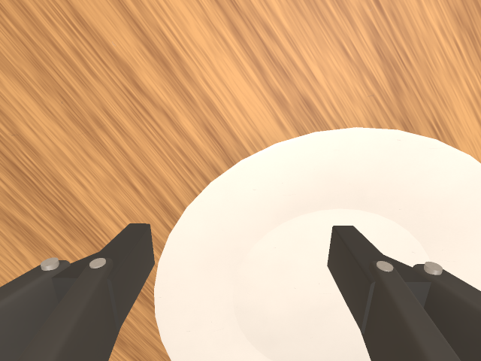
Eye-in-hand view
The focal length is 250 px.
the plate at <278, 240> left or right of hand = Right
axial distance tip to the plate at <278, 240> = 5.7 cm
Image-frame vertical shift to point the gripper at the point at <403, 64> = Up
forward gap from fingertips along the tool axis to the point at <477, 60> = 6.3 cm
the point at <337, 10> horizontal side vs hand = Right
